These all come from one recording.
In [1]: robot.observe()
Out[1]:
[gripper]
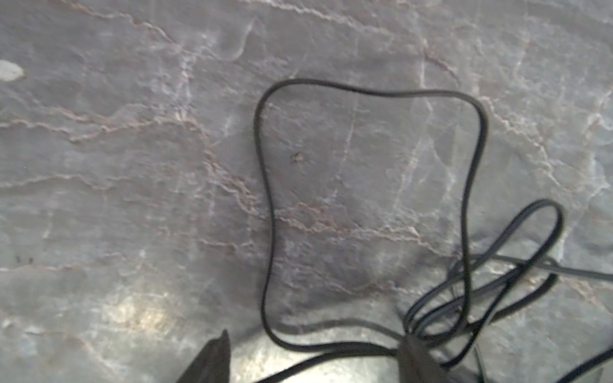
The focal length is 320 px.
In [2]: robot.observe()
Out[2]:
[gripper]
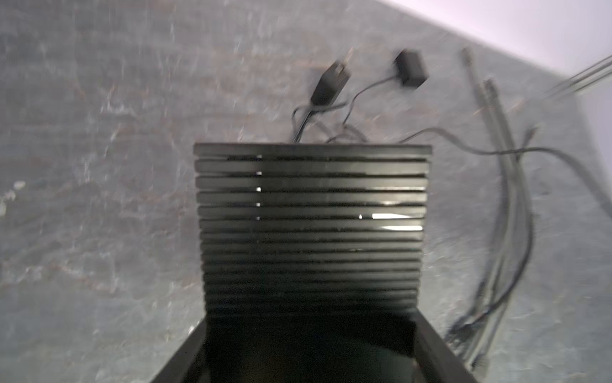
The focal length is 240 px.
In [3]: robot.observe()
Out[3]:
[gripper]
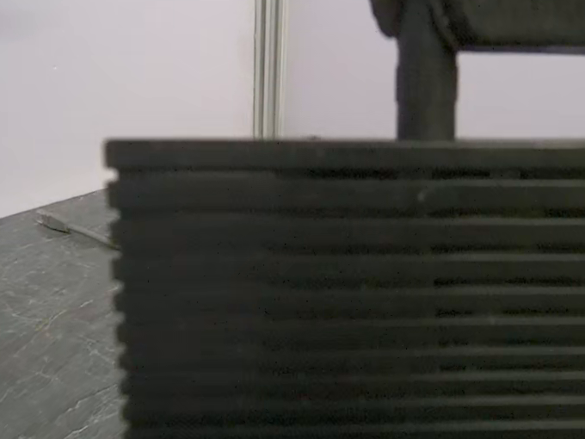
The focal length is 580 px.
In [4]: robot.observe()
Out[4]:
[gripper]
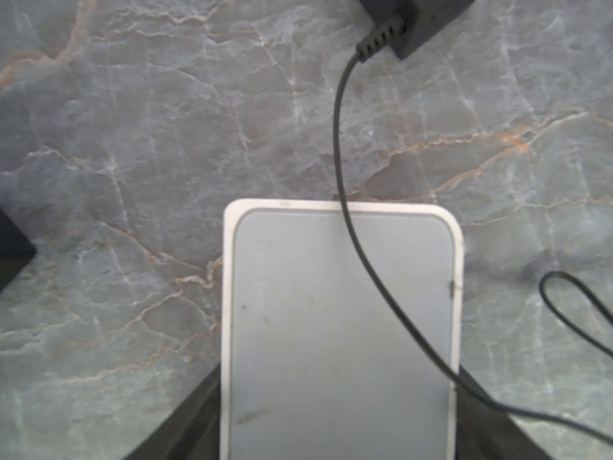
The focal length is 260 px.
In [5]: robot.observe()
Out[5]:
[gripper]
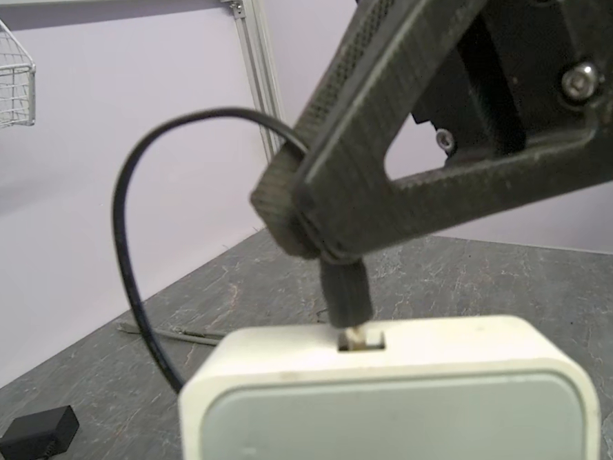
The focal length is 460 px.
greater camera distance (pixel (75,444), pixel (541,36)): pixel (75,444)
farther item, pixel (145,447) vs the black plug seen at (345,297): pixel (145,447)
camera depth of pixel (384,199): 79 mm
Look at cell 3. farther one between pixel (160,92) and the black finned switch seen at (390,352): pixel (160,92)
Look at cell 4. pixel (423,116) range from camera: 91 mm
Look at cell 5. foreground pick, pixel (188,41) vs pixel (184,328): pixel (184,328)
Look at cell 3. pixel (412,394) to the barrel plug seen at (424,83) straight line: 36 mm
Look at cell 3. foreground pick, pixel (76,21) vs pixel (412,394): pixel (412,394)
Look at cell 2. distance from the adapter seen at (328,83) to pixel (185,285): 254 mm
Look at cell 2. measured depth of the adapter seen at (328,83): 284 mm
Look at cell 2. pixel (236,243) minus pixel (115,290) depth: -145 mm
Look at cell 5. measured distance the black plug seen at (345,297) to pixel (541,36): 64 mm
